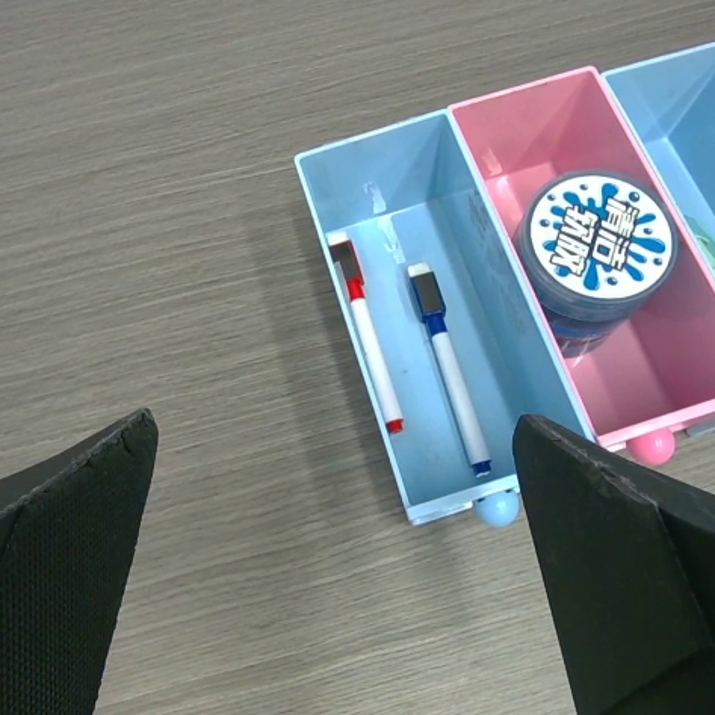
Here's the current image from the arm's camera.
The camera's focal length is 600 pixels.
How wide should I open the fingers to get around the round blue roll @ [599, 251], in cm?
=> Approx. 6 cm
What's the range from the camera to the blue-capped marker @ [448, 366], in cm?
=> Approx. 29 cm
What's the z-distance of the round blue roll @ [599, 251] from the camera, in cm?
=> Approx. 24 cm
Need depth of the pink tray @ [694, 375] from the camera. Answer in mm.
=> Approx. 268 mm
